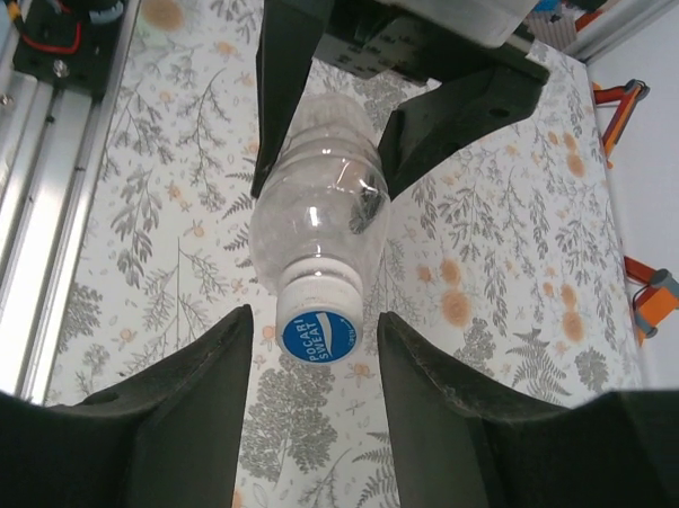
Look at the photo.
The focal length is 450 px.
Would it be false to say the white bottle cap seen at (318, 326) is to the right of the aluminium rail seen at (25, 187) from the camera's view?
A) yes B) no
Answer: B
If a pointer landed on the aluminium rail seen at (25, 187) when it was meant for the white bottle cap seen at (318, 326), which direction would correct it, left or right?
A) right B) left
Answer: A
Suppose a depth sensor read the white bottle cap seen at (318, 326) as exactly as far away as the aluminium rail seen at (25, 187), and the reading for the aluminium rail seen at (25, 187) was accurate. Was the reading for the white bottle cap seen at (318, 326) too low or too high?
A) too high B) too low
Answer: A
